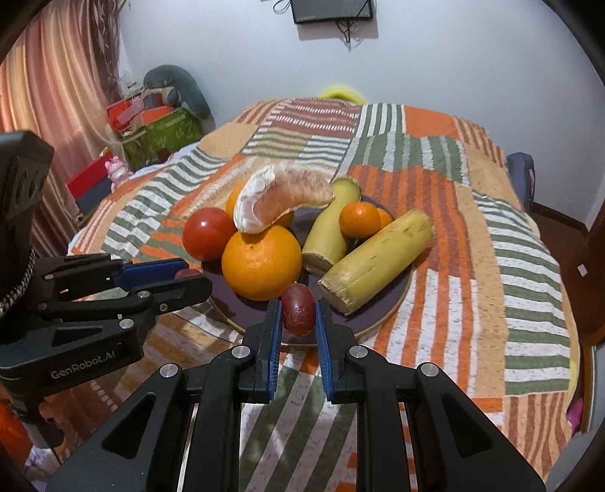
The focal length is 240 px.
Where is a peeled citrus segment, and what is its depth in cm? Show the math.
Location: (276, 190)
Opposite edges: (267, 165), (286, 214)
Size in the image = √((286 - 267)² + (214 - 165)²) = 53 px
Actual size ≈ 4.3 cm
Distance from the camera = focal length × actual size / size in the image = 240 × 4.3 / 53 = 19.5 cm
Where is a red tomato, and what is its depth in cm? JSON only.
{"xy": [208, 229], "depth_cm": 18.4}
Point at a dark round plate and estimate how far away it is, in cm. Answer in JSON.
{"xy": [242, 313], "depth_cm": 17.6}
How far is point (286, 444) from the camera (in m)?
0.115
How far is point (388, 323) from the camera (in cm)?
16.5
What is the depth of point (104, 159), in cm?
72.4
